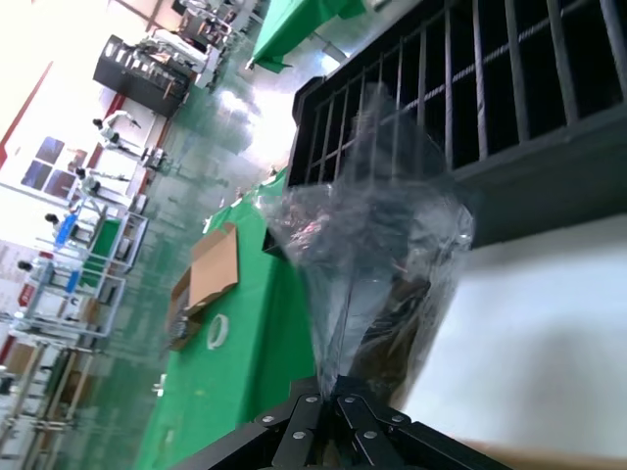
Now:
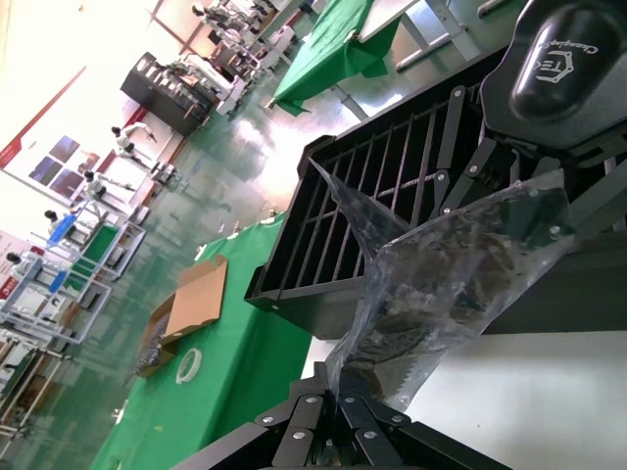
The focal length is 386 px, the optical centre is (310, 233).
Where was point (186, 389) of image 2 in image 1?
[219, 352]
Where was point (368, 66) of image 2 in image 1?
[344, 6]
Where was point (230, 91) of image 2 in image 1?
[205, 62]
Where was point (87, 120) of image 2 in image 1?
[67, 117]
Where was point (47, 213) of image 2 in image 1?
[47, 217]
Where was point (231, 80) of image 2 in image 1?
[204, 51]
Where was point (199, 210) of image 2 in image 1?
[196, 189]
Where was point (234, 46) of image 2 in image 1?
[201, 13]
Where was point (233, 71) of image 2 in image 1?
[205, 41]
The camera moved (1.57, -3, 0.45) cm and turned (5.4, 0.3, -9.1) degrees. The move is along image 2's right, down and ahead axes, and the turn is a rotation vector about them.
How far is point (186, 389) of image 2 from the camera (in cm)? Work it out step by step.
Same point in image 1: (219, 352)
Lens distortion: small
Corrected for the turn = (219, 352) rotated by (-5.4, -0.3, 9.1) degrees = (193, 376)
Disparity in y = 376 - 389 = -13 px
Pixels from centre = 376 - 233 = 143 px
Depth = (focal length · move down - pixels from centre · move ahead) / disparity = (386 · (-3) - 143 · 0.45) / (-13) = (-1158 - 64.35) / (-13) = -1222.35 / (-13) = 94.0 cm
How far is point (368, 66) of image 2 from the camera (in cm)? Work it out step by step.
Same point in image 1: (344, 6)
Lens distortion: small
Corrected for the turn = (344, 6) rotated by (-5.4, -0.3, 9.1) degrees = (371, 60)
Disparity in y = 60 - 66 = -6 px, too small to triangulate
Estimated depth ≈ 161.4 cm
